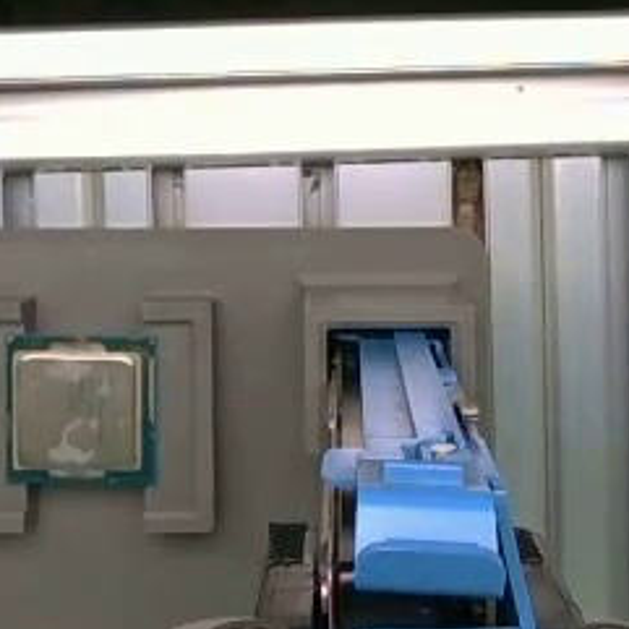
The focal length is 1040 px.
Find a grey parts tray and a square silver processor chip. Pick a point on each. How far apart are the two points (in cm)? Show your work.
Grey parts tray: pixel (6, 567), depth ≈ 27.1 cm
Square silver processor chip: pixel (76, 390), depth ≈ 25.6 cm
Gap across the image ≈ 5.5 cm
Depth gap = 27.1 - 25.6 = 1.5 cm
Distance = sqrt(gap across the image^2 + depth gap^2) = sqrt(5.5^2 + 1.5^2) = 5.7 cm
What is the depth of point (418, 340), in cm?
22.2
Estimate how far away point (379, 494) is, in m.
0.134
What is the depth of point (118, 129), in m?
0.275
